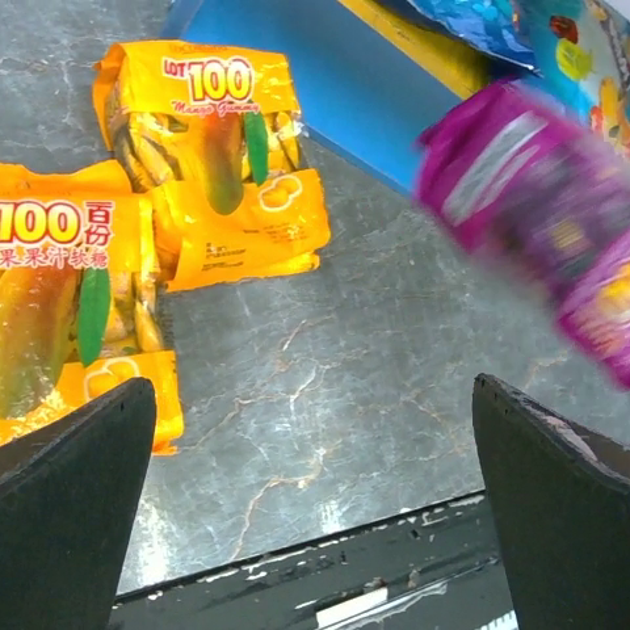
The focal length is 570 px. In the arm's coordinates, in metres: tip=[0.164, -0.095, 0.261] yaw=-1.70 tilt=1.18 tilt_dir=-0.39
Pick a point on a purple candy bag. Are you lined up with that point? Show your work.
Purple candy bag: pixel (551, 210)
Going straight down, the gripper lands at: (93, 422)
Error right in the image ≈ 0.124 m
Error up in the image ≈ 0.081 m
Image right, in the arm's axes = (cos(yaw), sin(yaw)) = (cos(-1.70), sin(-1.70)) = (-0.129, -0.992)
Image up, in the arm's axes = (-sin(yaw), cos(yaw)) = (0.992, -0.129)
Move = error right × image right + error up × image up = 0.124 × (-0.129, -0.992) + 0.081 × (0.992, -0.129) = (0.064, -0.133) m
Target = tip + move = (0.164, -0.095) + (0.064, -0.133) = (0.228, -0.228) m
Length of the move = √(0.064² + (-0.133)²) = 0.148 m
Lined up (within 0.02 m)? 0.148 ≥ 0.02, so no
